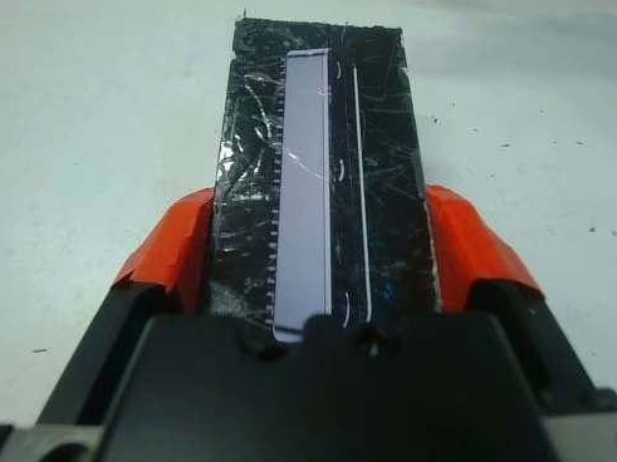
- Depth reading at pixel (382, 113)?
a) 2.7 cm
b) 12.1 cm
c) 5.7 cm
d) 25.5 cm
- b)
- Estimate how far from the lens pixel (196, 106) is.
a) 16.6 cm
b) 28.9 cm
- a)
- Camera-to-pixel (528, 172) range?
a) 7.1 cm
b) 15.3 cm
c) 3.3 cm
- b)
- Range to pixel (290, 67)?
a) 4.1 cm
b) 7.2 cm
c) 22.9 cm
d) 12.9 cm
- d)
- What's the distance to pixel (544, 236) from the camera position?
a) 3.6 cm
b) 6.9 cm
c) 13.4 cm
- c)
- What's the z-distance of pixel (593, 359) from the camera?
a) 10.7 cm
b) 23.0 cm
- a)
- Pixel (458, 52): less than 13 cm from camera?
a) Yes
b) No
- b)
